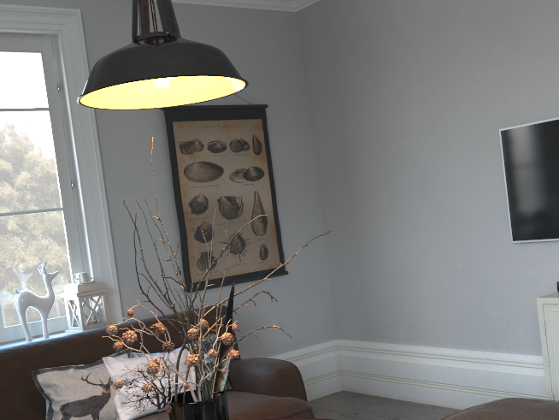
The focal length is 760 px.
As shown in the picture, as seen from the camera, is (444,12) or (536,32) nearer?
(536,32)

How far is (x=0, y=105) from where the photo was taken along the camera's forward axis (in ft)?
13.5

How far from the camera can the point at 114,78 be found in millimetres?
2064

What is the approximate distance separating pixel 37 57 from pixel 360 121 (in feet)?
6.55

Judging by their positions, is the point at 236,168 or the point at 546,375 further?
the point at 236,168

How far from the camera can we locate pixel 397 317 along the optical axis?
15.8ft

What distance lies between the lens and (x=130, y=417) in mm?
3345

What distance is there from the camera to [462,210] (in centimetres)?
432

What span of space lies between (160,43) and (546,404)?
6.26 ft

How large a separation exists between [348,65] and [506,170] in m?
1.42

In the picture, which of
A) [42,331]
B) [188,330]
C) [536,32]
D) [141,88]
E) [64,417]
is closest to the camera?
[188,330]

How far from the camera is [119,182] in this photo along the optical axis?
4.44 m

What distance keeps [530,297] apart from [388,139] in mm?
1334

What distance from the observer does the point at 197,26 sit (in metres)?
4.84

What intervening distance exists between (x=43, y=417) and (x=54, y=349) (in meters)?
0.31

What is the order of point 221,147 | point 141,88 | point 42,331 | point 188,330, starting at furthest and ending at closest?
point 221,147
point 42,331
point 141,88
point 188,330

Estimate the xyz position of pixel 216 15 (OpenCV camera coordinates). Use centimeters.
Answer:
(-40, -124, 494)

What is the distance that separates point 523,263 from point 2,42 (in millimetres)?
3034

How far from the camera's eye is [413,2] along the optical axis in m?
4.48

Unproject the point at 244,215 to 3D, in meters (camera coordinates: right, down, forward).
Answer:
(-0.23, 0.03, 4.89)

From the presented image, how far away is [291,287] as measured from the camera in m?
5.11

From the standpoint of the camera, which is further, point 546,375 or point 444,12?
point 444,12

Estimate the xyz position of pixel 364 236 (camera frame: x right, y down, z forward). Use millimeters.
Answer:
(561, 176, 4989)
